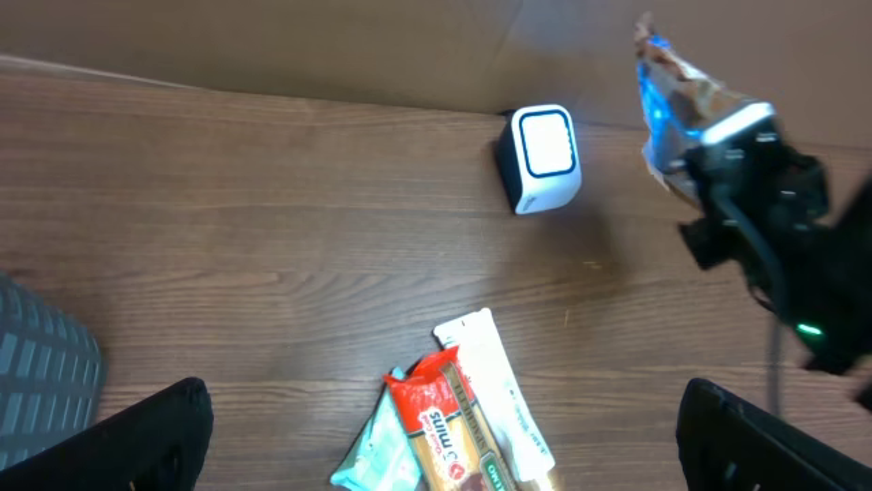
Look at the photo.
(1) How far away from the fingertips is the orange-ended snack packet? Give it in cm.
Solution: Approximately 39.3 cm
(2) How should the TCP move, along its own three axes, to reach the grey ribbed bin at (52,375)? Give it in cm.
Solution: 31.4 cm left, 17.9 cm down, 20.2 cm forward
